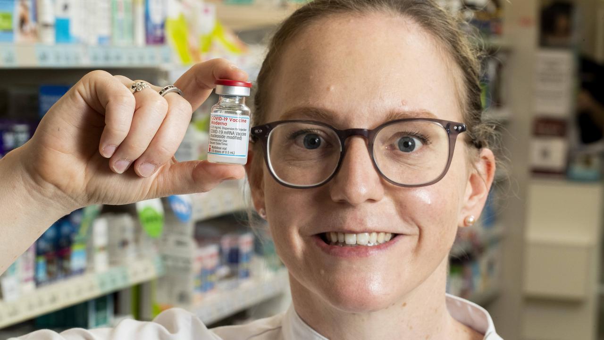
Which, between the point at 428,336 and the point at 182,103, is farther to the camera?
the point at 428,336

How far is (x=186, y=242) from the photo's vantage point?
266 cm

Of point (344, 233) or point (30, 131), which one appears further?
point (30, 131)

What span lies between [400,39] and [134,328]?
0.78 metres

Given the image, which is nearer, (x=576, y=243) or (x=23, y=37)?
(x=23, y=37)

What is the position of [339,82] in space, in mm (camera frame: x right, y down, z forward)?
(68, -160, 1236)

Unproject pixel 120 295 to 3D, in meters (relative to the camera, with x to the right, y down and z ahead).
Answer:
(-0.72, 0.50, 2.67)

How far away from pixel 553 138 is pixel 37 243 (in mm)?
4079

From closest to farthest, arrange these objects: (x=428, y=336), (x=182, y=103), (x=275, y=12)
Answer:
(x=182, y=103)
(x=428, y=336)
(x=275, y=12)

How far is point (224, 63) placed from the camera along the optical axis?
1.17 metres

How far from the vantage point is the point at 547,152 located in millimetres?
5172

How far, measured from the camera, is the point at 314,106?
125 centimetres

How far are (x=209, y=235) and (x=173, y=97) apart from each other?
2.04 metres

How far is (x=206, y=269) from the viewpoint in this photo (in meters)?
2.87

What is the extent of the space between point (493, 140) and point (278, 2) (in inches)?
74.4

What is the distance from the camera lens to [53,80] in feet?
8.36

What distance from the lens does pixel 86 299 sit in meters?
2.33

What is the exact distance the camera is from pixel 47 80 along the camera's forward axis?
2.55 meters

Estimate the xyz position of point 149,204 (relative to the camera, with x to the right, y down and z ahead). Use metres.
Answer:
(-0.52, 0.12, 2.29)

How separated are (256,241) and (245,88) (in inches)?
90.8

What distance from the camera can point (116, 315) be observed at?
8.69ft

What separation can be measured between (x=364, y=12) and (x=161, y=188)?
0.53 metres

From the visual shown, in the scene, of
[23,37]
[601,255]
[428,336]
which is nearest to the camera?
[428,336]
